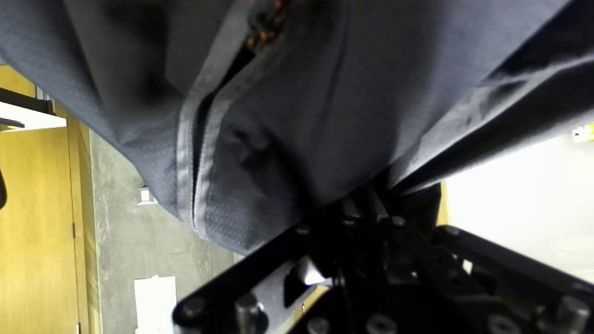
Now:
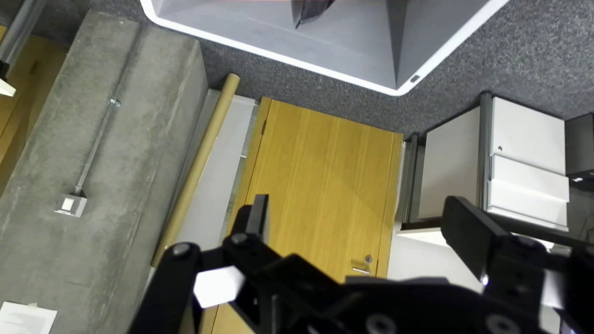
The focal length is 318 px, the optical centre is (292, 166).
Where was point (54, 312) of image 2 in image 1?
[173, 278]
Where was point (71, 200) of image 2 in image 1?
[146, 191]
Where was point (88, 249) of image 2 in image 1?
[176, 225]
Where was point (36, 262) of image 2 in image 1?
[143, 246]
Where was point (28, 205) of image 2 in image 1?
[116, 205]
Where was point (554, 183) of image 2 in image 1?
out of view
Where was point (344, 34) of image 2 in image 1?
out of view
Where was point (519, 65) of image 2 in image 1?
out of view
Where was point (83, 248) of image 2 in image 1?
[172, 225]
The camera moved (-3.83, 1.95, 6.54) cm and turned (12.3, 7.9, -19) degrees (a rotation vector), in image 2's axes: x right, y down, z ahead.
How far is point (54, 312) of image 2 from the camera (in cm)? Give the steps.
Match in image 1: (173, 278)
Lens distortion: small
Corrected for the turn = (173, 278) rotated by (-12.3, -7.9, 19) degrees = (57, 310)
Shift in x = 57 - 54 = 3 px, too small to triangulate
Estimated depth ≈ 135.2 cm
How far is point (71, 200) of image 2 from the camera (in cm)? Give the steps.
Match in image 1: (146, 191)
Lens distortion: small
Corrected for the turn = (146, 191) rotated by (-12.3, -7.9, 19) degrees = (73, 203)
Shift in y = 203 - 200 = 3 px, too small to triangulate
Estimated depth ≈ 141.1 cm
